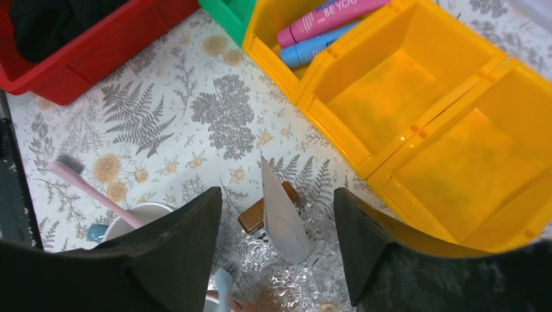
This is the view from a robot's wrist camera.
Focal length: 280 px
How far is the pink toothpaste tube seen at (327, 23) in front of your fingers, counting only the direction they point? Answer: 279 millimeters
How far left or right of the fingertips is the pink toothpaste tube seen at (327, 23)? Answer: 62 millimeters right
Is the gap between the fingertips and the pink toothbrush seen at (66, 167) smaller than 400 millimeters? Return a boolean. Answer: True
